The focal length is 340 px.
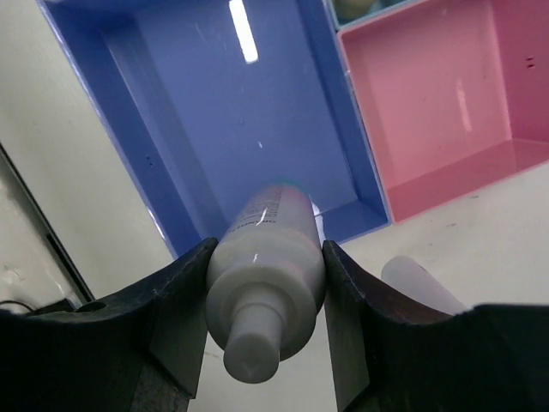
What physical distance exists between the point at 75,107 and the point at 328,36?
0.22 metres

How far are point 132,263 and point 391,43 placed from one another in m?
0.32

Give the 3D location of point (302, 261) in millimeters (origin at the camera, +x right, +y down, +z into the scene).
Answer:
(7, 20, 115)

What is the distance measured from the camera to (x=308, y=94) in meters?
0.30

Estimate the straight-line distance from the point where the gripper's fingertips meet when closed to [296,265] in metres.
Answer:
0.04

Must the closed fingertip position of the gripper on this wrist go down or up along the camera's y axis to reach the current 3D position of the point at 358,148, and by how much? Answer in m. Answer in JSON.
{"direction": "up", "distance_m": 0.062}

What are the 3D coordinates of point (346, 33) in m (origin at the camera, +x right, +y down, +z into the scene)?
(0.044, -0.115, 0.226)

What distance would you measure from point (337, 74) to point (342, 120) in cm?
4.5

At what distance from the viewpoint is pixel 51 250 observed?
0.32 meters

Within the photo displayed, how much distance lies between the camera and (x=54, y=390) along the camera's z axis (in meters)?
0.05

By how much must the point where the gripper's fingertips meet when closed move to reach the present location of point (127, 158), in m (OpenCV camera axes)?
(-0.101, -0.050, 0.081)

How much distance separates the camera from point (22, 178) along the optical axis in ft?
0.96

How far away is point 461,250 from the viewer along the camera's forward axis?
36.4 centimetres

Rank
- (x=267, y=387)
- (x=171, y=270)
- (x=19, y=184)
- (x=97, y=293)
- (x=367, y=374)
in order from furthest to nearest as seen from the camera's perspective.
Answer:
(x=267, y=387) → (x=97, y=293) → (x=19, y=184) → (x=171, y=270) → (x=367, y=374)

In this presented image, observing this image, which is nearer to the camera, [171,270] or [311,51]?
[171,270]

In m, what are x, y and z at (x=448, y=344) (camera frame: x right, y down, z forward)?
(0.020, 0.017, 0.039)

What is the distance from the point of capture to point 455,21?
0.956 feet

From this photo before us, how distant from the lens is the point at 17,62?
268 millimetres

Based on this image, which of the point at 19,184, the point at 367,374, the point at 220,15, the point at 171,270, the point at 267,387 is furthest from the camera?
the point at 267,387

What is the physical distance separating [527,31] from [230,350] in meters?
0.33

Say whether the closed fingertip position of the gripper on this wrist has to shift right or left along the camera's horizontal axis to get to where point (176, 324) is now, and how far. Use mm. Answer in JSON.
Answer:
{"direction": "left", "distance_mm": 22}

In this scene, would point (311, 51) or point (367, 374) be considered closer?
point (367, 374)

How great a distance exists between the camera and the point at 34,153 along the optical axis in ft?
0.95

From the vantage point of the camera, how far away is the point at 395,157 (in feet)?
1.05

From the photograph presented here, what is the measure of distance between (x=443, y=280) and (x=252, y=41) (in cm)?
31.4
